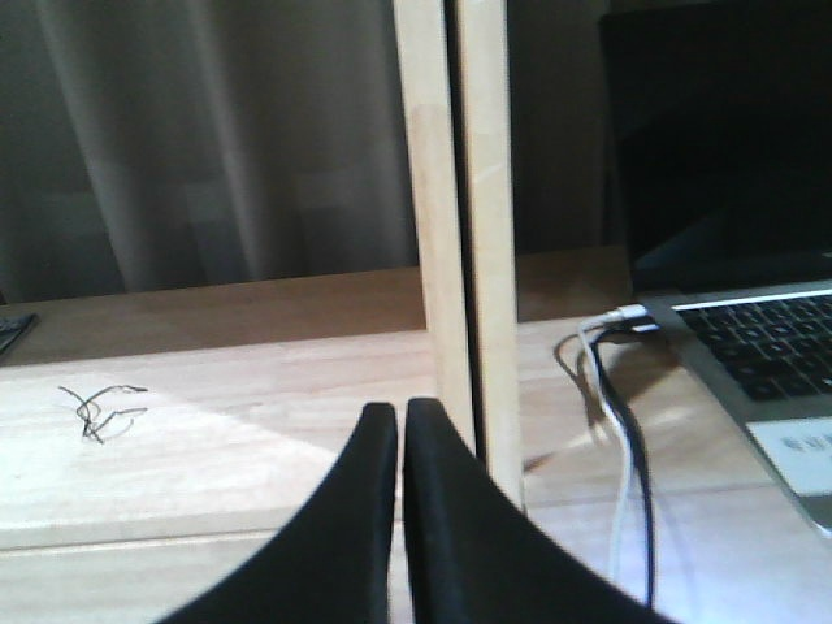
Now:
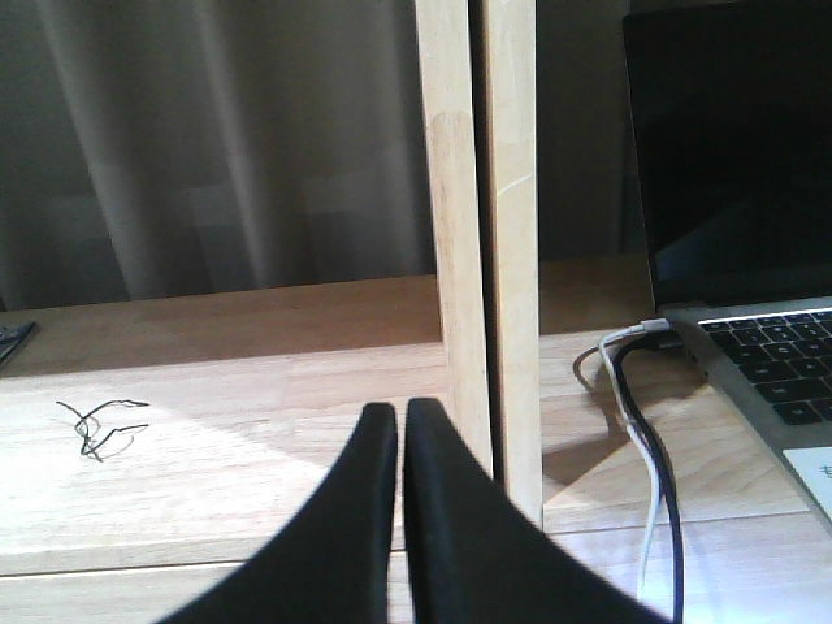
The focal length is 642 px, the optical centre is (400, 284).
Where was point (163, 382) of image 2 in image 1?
[160, 370]
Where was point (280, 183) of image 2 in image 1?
[273, 179]
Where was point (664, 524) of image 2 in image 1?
[637, 496]
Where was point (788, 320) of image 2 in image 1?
[758, 306]
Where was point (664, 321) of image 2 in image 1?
[641, 307]
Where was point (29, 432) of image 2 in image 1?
[31, 417]
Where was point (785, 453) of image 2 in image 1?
[750, 427]
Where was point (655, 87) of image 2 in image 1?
[633, 84]
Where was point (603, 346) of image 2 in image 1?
[582, 331]
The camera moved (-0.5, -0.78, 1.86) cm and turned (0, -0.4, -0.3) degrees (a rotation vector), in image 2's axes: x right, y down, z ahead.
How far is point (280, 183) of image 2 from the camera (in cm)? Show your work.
Same point in image 1: (273, 179)
Lens distortion: small
Corrected for the turn = (273, 179) rotated by (0, 0.4, 0.3) degrees = (278, 178)
Parallax in y = 178 - 183 = -5 px, too small to triangulate
Estimated depth ≈ 65.2 cm
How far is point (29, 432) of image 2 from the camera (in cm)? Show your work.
Same point in image 1: (31, 417)
Lens distortion: small
Corrected for the turn = (31, 417) rotated by (0, 0.4, 0.3) degrees = (36, 415)
Parallax in y = 415 - 432 = -17 px
Pixels from centre = 415 - 284 = 131 px
Depth = (focal length × move down - pixels from centre × move ahead) / parallax = (642 × (-0.78) - 131 × 1.86) / (-17) = (-500.76 - 243.66) / (-17) = -744.42 / (-17) = 43.8 cm
